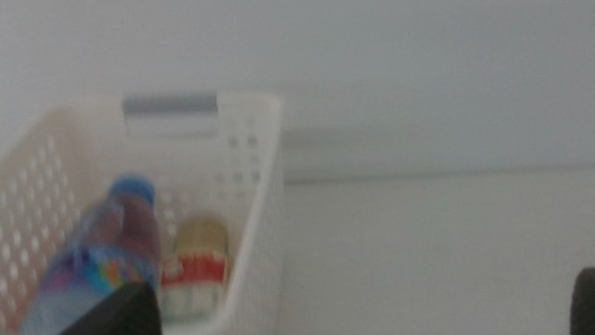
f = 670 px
(1) Checking: how far is the point at <195, 273> from my camera right now? Round it.
Solution: 0.46m
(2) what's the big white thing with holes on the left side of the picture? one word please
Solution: basket
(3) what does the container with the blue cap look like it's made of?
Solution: clear plastic
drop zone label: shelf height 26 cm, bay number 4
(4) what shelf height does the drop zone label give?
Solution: 26 cm
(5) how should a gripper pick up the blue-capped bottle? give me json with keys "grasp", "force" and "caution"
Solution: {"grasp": "around the neck just below the cap", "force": "gentle", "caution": "lift it clear of the basket wall before moving sideways"}
